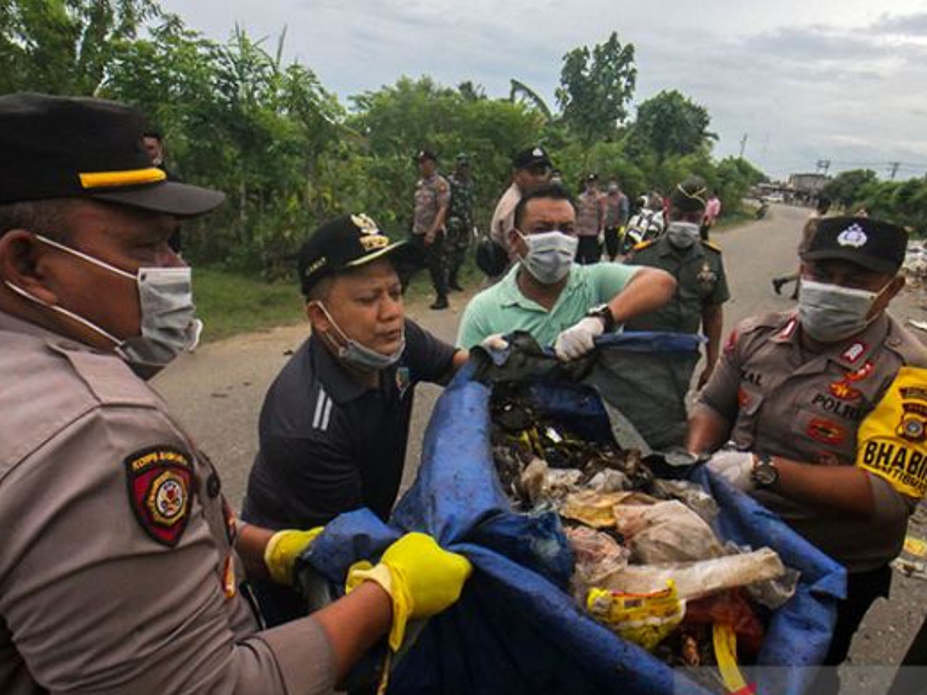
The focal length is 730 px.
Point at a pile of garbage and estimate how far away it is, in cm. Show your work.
Location: (637, 540)
Opposite edges: (491, 412), (758, 647)
Size in pixels = √((758 - 491)² + (647 - 412)²) = 356 px
Physical size ≈ 48.3 cm
Depth = focal length × physical size / size in pixels = 730 × 48.3 / 356 = 99.0 cm
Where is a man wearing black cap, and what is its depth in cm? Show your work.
Location: (689, 277)
Opposite edges: (678, 186), (699, 387)
Size in pixels = √((699 - 678)² + (387 - 186)²) = 202 px
Physical size ≈ 79.6 cm
Depth = focal length × physical size / size in pixels = 730 × 79.6 / 202 = 287.7 cm
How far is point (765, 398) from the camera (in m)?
1.385
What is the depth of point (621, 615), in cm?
87.5
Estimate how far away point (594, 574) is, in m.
0.940
